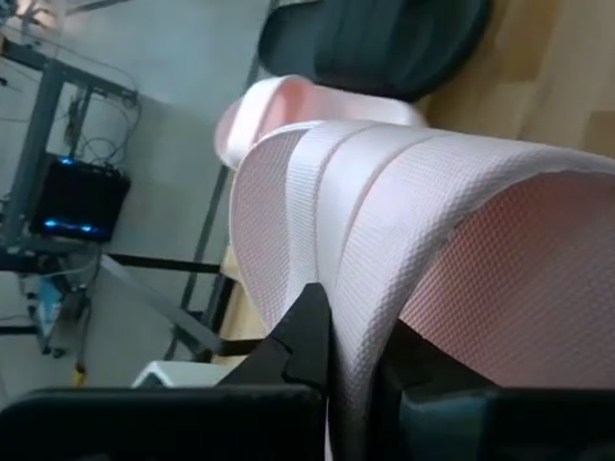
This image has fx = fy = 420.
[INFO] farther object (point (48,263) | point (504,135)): point (48,263)
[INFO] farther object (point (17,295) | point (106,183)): point (17,295)
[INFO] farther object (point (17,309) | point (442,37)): point (17,309)
